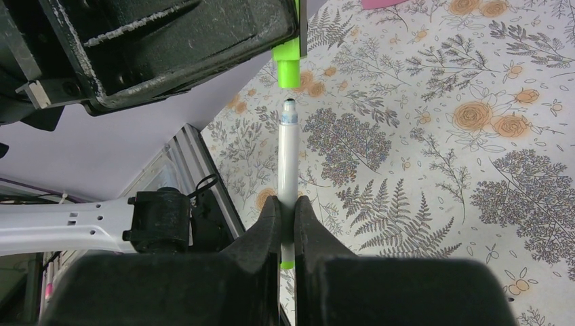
The spot at (555, 208) closer than the spot at (371, 73)? Return JSON.
=> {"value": true}
Which is more close to camera, the spot at (325, 200) or the spot at (235, 134)? Return JSON.
=> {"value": "spot at (325, 200)"}
Along the viewing direction, how far away is the spot at (186, 110) (cm)? Return JSON.
=> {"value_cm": 65.8}
Is the spot at (515, 66) at less than 79 centimeters from the camera? Return JSON.
=> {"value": true}
From this vantage point, how far off is the spot at (286, 98) (cm)? Return JSON.
=> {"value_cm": 53.1}
